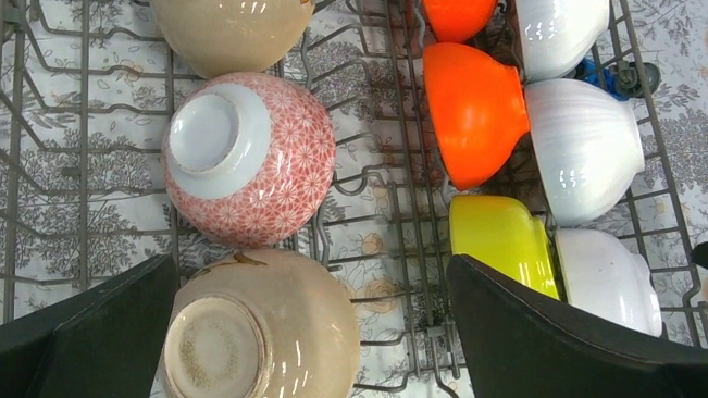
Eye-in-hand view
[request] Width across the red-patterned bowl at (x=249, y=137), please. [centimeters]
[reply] 9.7cm
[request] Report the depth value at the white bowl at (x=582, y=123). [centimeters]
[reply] 32.5cm
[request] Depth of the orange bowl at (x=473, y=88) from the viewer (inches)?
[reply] 12.1in
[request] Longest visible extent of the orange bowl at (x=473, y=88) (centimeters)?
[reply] 9.4cm
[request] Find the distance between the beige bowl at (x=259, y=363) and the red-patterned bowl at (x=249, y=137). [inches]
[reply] 4.6in
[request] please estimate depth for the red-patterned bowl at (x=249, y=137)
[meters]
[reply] 0.256m
